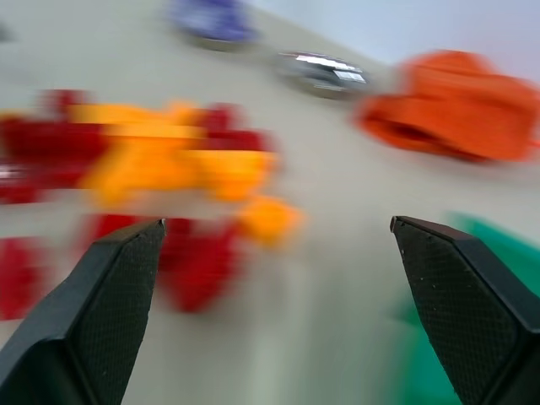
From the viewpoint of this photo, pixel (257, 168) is 0.26m away.
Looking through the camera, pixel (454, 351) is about 0.07m away.
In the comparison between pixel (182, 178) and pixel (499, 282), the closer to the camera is pixel (499, 282).
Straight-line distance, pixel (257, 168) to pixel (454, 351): 0.20m.
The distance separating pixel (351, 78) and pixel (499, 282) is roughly 0.48m.
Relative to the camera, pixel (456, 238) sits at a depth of 0.08m.
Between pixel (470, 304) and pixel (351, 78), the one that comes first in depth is pixel (470, 304).
